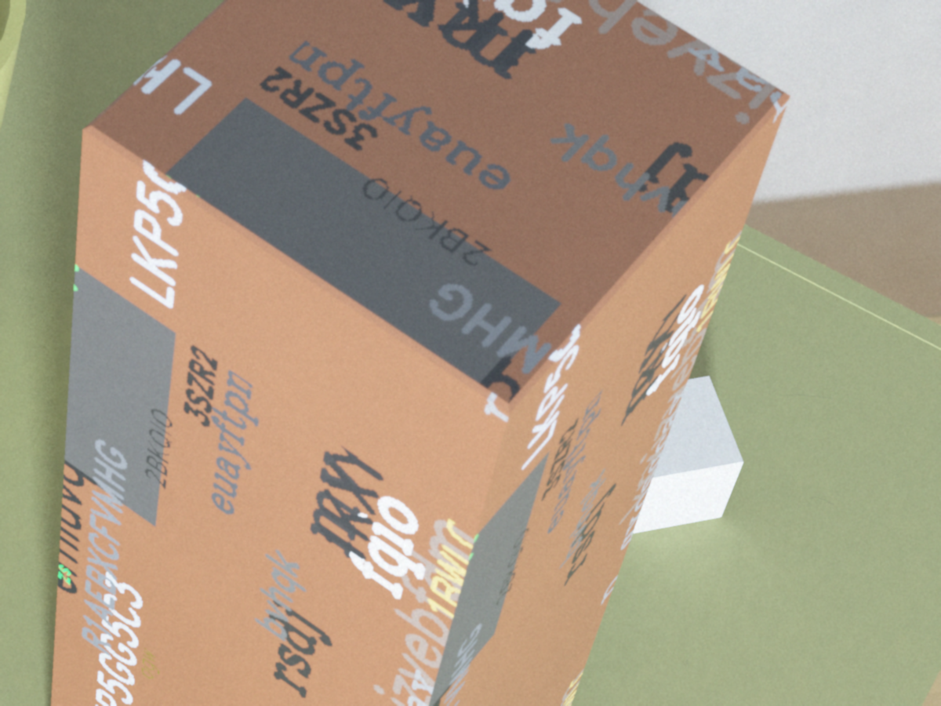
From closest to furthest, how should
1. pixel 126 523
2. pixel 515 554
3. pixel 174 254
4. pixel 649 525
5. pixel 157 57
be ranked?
pixel 174 254
pixel 515 554
pixel 126 523
pixel 649 525
pixel 157 57

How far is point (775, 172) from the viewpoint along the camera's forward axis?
169.6cm

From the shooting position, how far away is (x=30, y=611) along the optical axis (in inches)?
23.52

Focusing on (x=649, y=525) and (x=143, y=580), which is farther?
(x=649, y=525)

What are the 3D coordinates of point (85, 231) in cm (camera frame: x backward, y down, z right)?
(-43.4, -1.8, -5.7)

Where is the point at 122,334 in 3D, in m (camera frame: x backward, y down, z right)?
(-0.447, -0.003, -0.053)

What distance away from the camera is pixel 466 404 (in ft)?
1.322

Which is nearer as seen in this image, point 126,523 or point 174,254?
point 174,254

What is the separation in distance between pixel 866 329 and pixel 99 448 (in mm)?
246

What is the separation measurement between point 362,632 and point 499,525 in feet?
0.133

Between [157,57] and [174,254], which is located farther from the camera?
[157,57]

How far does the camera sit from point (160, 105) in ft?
1.375

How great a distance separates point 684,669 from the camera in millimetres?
612

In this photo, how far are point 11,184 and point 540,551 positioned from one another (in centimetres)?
22.8

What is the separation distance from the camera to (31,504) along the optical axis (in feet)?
2.007

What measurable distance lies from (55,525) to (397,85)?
0.211 metres

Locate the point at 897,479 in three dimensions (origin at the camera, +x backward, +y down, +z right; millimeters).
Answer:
(-647, 28, 94)

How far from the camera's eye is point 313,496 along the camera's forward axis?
0.445m

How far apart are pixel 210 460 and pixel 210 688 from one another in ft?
0.223

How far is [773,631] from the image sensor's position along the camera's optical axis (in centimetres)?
62.0

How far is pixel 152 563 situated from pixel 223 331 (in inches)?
2.99

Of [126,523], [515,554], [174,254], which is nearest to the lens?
[174,254]

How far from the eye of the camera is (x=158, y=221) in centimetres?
42.0
